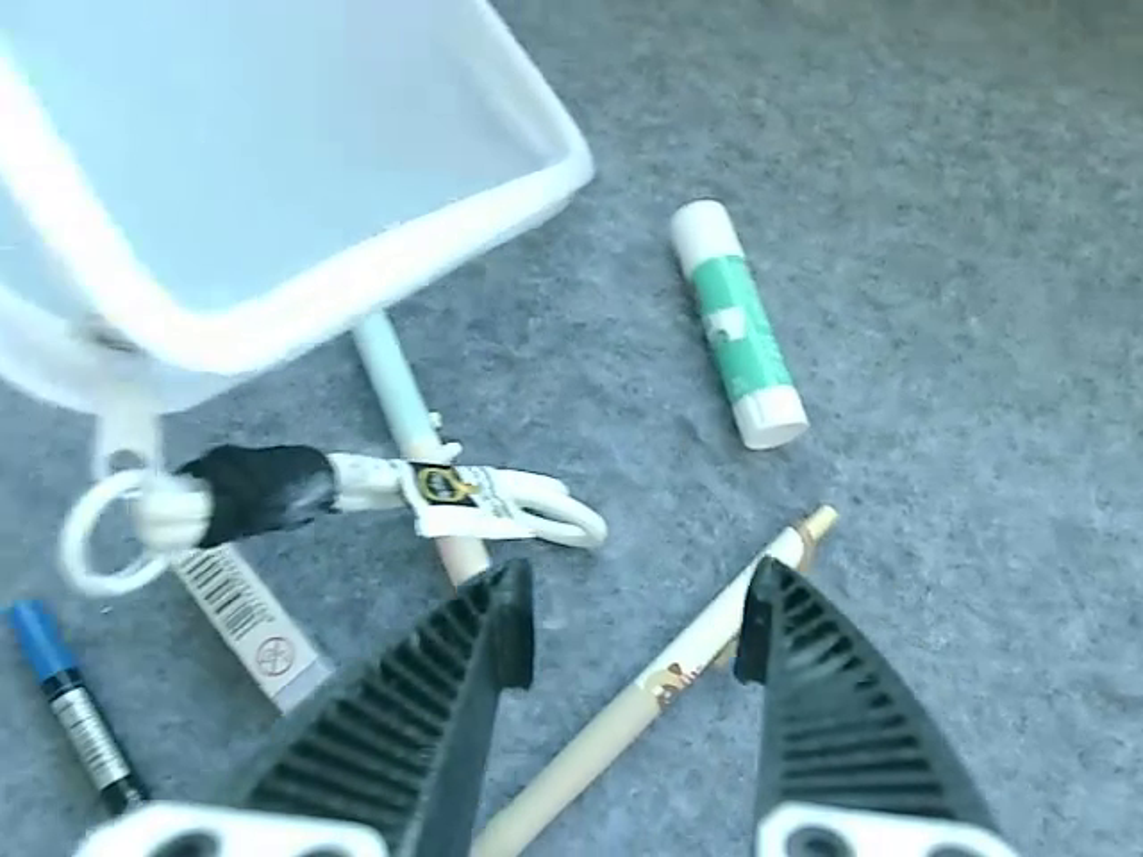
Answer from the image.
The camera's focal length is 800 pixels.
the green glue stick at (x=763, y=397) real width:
19 millimeters
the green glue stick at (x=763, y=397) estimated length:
87 millimeters
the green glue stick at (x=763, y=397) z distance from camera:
243 millimeters
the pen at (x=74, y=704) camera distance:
215 millimeters
